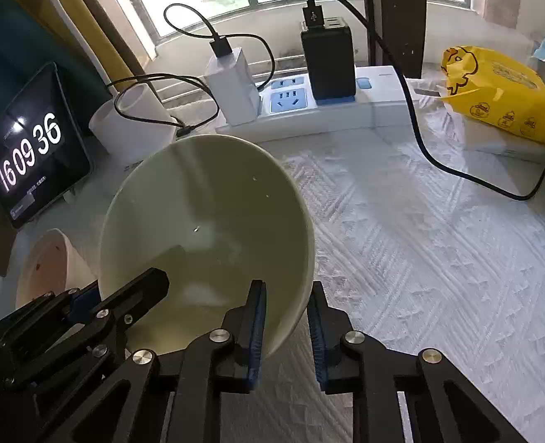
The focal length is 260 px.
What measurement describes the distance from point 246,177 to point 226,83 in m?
0.098

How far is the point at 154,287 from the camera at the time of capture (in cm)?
13.1

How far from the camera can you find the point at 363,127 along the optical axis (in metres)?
0.206

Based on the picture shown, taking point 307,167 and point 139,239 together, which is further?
point 307,167

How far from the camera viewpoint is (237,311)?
0.095 meters

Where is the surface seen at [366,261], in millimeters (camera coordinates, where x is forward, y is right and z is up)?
(155, 60, -26)

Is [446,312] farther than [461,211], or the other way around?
[461,211]

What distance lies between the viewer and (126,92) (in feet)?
0.745

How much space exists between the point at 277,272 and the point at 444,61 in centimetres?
23.3

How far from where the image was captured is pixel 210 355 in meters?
0.069

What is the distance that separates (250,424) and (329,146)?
0.716 ft

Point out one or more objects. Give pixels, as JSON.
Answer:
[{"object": "yellow packet", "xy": [500, 98]}]

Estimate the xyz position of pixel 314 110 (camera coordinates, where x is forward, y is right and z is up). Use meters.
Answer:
(0.199, 0.035, 0.093)

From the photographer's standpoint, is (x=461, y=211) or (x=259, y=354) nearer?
(x=259, y=354)

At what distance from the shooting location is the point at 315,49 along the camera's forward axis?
15.8cm

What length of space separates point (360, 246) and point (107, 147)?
287 mm

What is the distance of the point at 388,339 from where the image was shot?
128 mm

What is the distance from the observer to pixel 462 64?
5.41 inches
